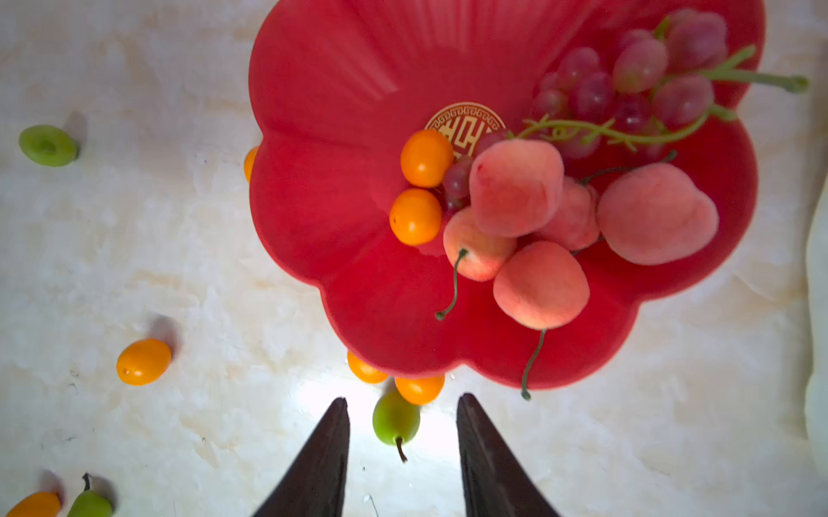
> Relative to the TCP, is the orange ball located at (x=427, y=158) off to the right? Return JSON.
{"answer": true}
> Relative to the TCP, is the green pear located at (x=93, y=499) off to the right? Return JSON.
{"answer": false}
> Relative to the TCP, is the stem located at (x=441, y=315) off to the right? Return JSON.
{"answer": true}
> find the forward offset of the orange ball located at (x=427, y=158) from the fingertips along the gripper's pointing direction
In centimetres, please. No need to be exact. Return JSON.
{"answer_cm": 11}
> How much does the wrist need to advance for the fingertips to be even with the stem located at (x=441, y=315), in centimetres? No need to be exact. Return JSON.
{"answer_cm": 6}
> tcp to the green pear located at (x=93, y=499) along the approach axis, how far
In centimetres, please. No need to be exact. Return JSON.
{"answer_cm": 7}
